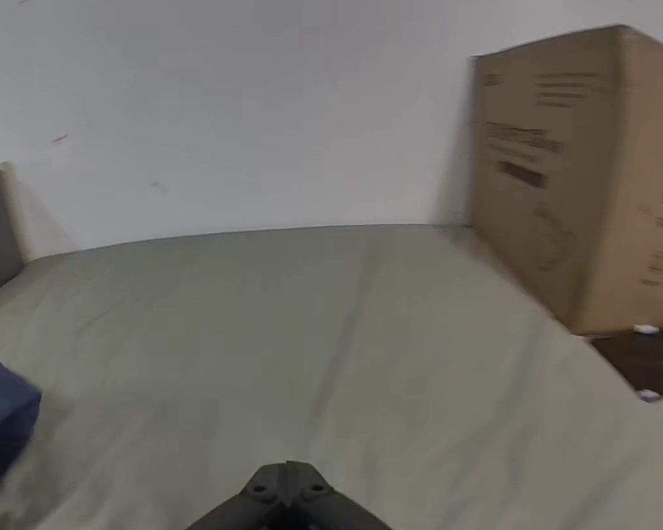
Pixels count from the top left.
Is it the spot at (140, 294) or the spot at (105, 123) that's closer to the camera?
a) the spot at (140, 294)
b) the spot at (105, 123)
a) the spot at (140, 294)

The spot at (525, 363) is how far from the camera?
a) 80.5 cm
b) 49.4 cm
b) 49.4 cm

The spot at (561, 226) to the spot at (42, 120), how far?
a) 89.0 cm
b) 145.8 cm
b) 145.8 cm

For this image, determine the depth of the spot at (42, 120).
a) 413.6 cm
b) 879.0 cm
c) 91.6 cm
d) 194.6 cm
c) 91.6 cm

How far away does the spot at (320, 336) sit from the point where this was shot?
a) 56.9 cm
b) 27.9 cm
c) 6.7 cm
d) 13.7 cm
a) 56.9 cm

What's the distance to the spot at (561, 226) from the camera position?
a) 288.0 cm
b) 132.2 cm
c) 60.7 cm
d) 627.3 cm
c) 60.7 cm

